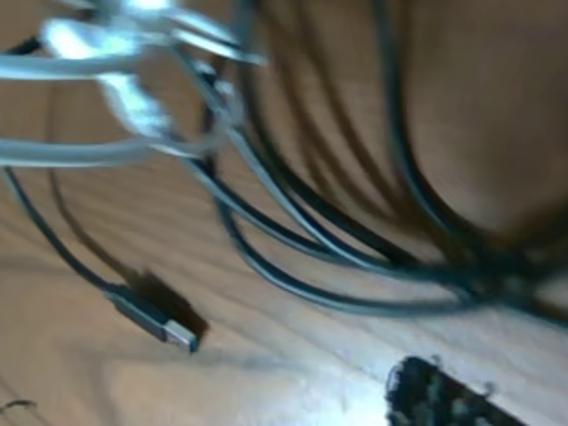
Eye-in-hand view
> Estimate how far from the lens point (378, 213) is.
~20.9cm.
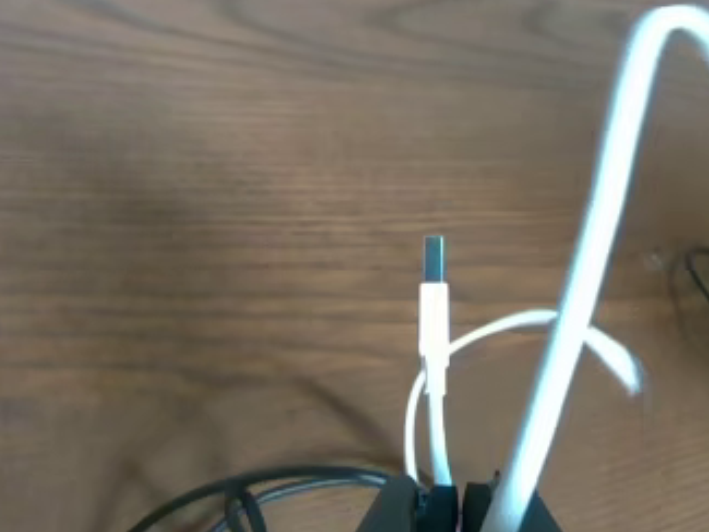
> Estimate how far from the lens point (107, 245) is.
~36.1cm.
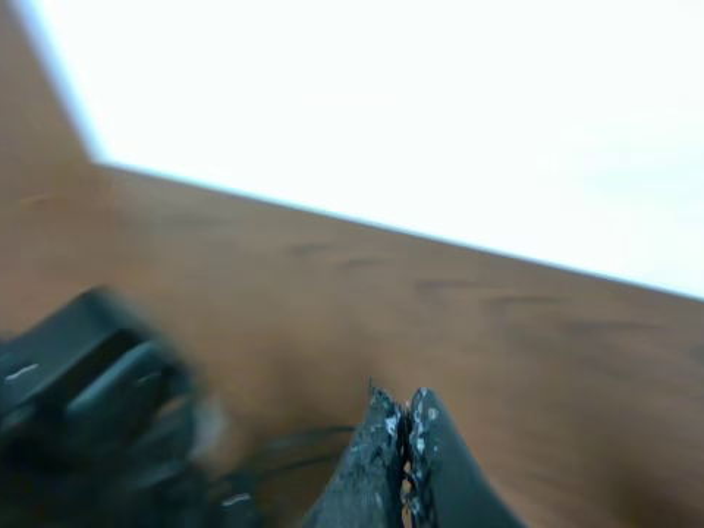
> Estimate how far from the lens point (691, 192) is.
~48.2cm.
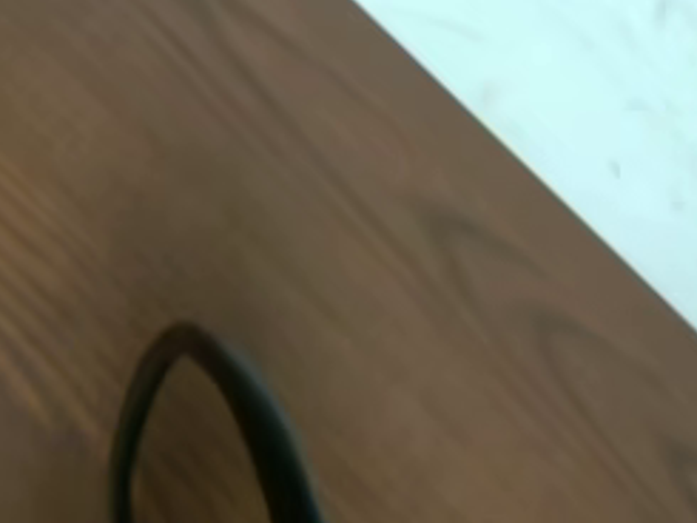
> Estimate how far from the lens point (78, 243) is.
~41.8cm.
